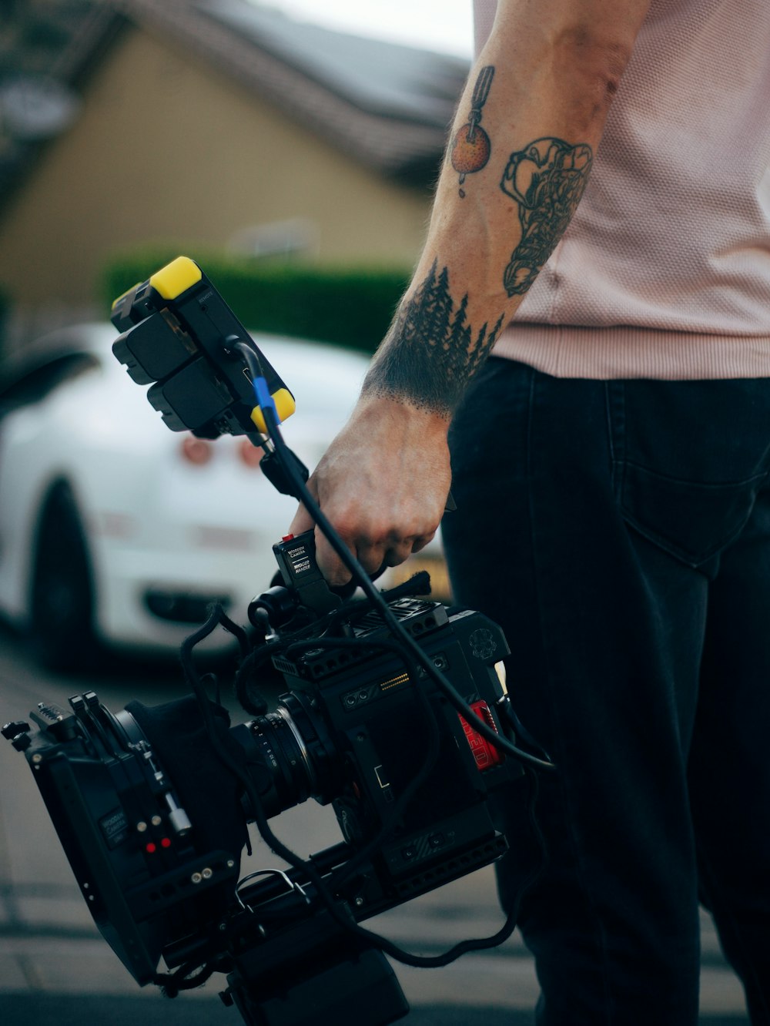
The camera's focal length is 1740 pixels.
(1) the camera lens, width
Give it in centimetres.
Solution: Roughly 7.5 centimetres
(2) Find the depth of the black cable at (385, 609). Give it in centimetres.
Solution: Roughly 107.7 centimetres
(3) I want to know how far the camera lens is from the camera. Give it in centimetres.
Solution: Roughly 113.0 centimetres
